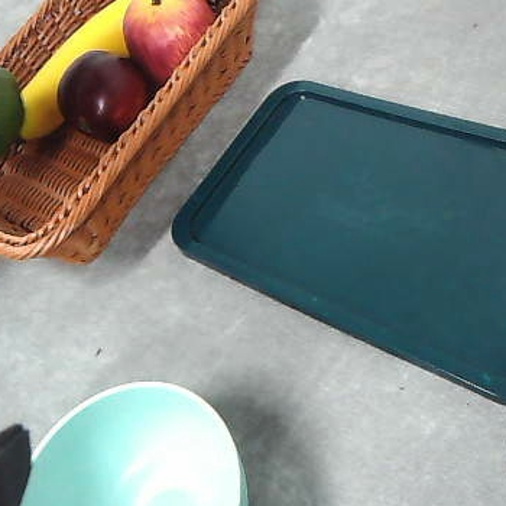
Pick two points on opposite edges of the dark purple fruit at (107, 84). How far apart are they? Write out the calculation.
Actual span ~ 6.0 cm
Opposite edges: (84, 132), (121, 58)
Span in the image = sqrt((121 - 84)**2 + (132 - 58)**2) = 83 px
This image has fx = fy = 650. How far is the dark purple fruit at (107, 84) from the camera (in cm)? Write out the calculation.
Depth = focal length * actual span / span in the image = 650 * 6.0 / 83 = 47.0 cm
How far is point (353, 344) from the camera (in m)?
0.371
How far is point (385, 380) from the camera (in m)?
0.354
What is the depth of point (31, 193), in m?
0.513
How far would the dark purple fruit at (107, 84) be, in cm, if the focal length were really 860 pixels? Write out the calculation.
Depth = focal length * actual span / span in the image = 860 * 6.0 / 83 = 62.2 cm
